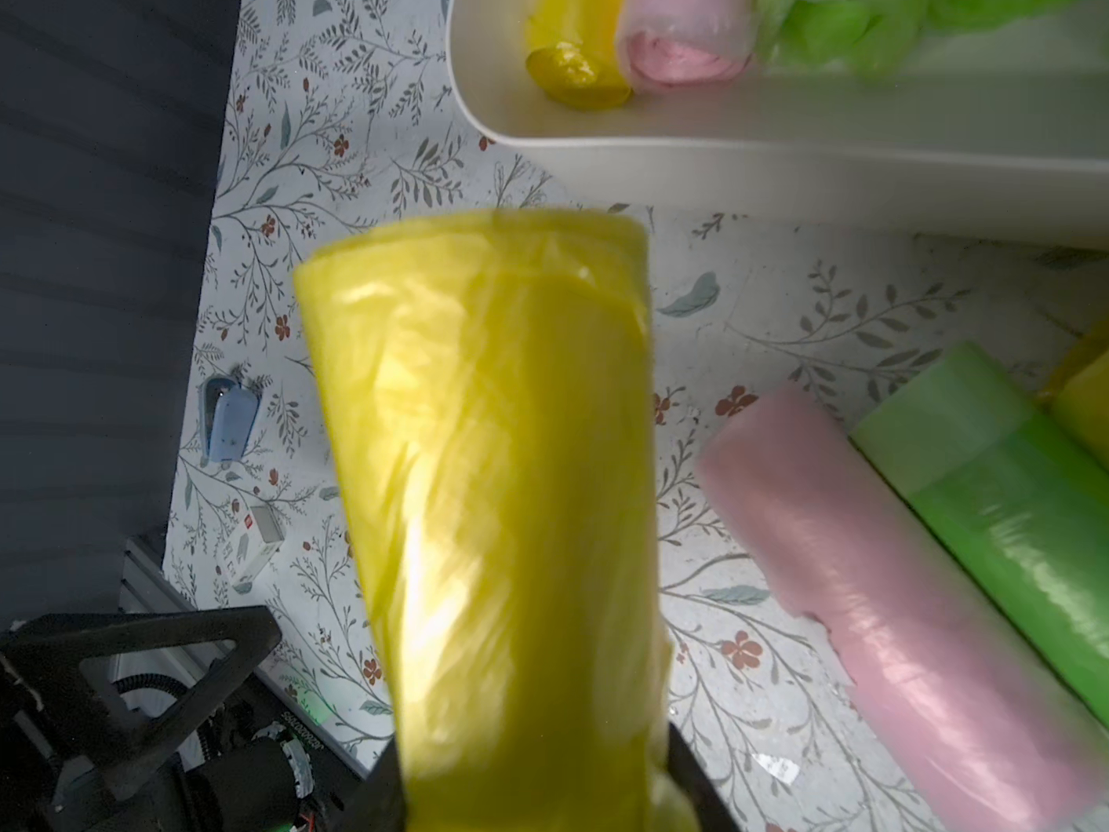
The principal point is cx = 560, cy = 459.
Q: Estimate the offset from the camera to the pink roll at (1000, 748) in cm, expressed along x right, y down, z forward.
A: (12.6, 7.7, 14.5)
